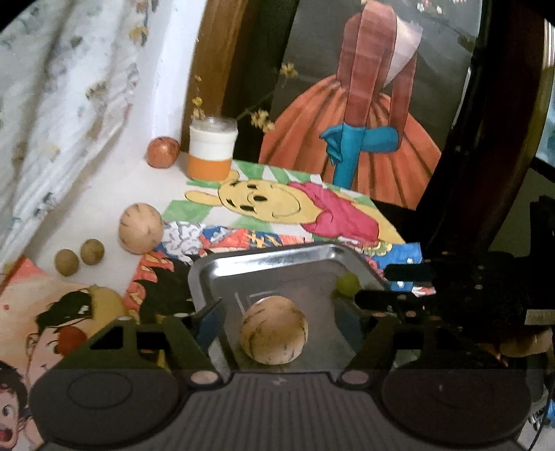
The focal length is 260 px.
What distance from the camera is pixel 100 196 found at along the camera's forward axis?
0.31 m

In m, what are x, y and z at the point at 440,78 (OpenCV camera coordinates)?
(0.514, -0.518, 0.582)

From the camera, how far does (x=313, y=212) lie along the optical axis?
1.388 ft

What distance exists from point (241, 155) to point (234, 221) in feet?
1.47

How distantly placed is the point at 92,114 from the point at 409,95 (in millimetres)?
800

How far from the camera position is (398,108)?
650 millimetres

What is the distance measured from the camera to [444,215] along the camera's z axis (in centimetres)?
86.2

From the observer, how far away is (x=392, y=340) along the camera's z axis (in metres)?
0.08

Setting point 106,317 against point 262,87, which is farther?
point 262,87

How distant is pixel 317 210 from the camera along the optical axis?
432mm

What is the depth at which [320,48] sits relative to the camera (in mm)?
553

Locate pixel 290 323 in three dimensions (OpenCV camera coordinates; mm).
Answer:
(8, 58, 175)

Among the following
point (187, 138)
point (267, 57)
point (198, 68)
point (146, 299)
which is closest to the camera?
point (146, 299)

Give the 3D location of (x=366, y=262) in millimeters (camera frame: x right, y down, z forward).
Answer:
(106, 27, 304)

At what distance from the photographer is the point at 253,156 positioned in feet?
2.42

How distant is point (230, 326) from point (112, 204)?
254 millimetres

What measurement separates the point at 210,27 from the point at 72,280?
18.84 inches

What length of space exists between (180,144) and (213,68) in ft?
0.57

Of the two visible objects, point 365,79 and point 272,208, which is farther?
point 365,79

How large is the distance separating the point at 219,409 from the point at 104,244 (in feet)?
0.91

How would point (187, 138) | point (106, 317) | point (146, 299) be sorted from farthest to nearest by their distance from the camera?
point (187, 138), point (146, 299), point (106, 317)

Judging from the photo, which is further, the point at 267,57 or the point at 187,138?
the point at 267,57

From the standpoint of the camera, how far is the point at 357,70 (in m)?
0.59
